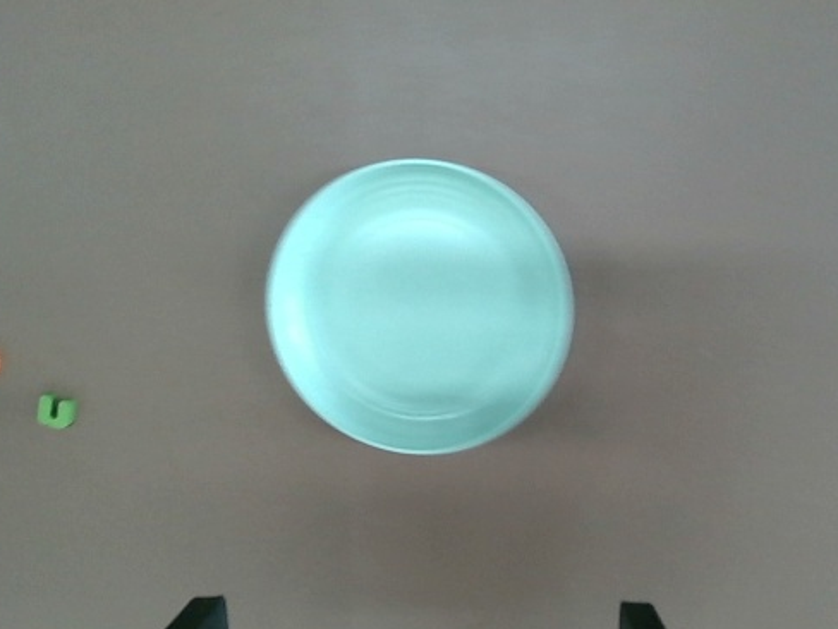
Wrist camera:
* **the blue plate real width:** 0.201 m.
